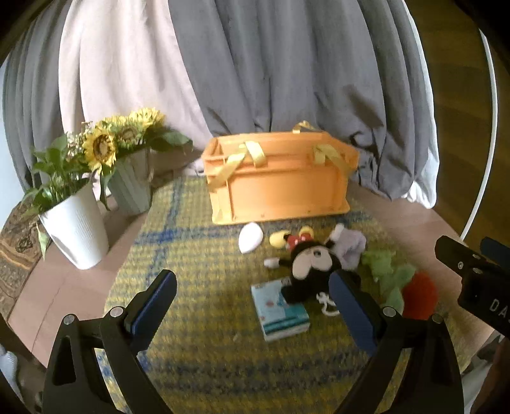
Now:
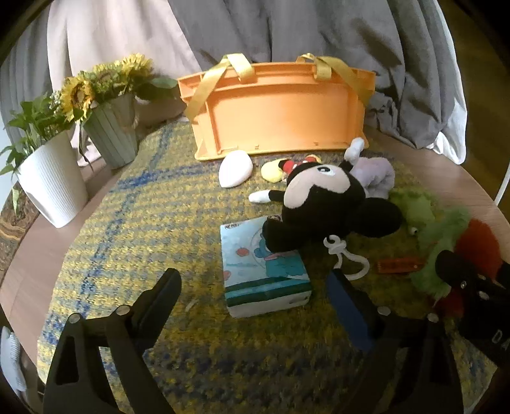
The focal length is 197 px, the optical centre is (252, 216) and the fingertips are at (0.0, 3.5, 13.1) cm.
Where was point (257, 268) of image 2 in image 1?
[280, 313]
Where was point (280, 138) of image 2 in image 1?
[281, 208]
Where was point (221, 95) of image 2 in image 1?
[239, 175]
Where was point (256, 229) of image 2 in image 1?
[276, 289]
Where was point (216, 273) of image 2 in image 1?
[249, 316]
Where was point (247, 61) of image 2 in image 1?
[261, 150]
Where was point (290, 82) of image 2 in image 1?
[293, 166]
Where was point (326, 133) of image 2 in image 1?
[317, 203]
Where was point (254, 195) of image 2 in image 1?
[268, 261]
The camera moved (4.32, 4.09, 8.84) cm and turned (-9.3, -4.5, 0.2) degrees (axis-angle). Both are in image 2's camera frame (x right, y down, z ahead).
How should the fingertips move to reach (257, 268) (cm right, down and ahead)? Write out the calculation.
Same point in image 1: (280, 313)
Lens distortion: too large to triangulate
Depth ~ 11.7 cm
Right of the camera = (x - centre x) * depth / focal length = (257 - 252) * 11.7 / 197 = 0.3 cm
Down from the camera = (y - centre y) * depth / focal length = (268 - 216) * 11.7 / 197 = 3.1 cm
Offset = (right, down, depth) - fingertips = (0.3, 3.1, 11.7) - (0.0, 3.5, 13.1) = (0.3, -0.4, -1.4) cm
Is that point where the fingertips would close? yes
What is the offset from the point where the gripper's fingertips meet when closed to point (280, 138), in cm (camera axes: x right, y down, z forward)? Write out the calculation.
Same point in image 1: (281, 208)
Lens distortion: too large to triangulate
Depth ~ 28.0 cm
Right of the camera ~ 4.1 cm
Down from the camera ~ -11.8 cm
Offset = (right, down, depth) - fingertips = (4.1, -11.8, 28.0) - (0.0, 3.5, 13.1) = (4.1, -15.3, 14.9) cm
Is that point where the fingertips would close? no
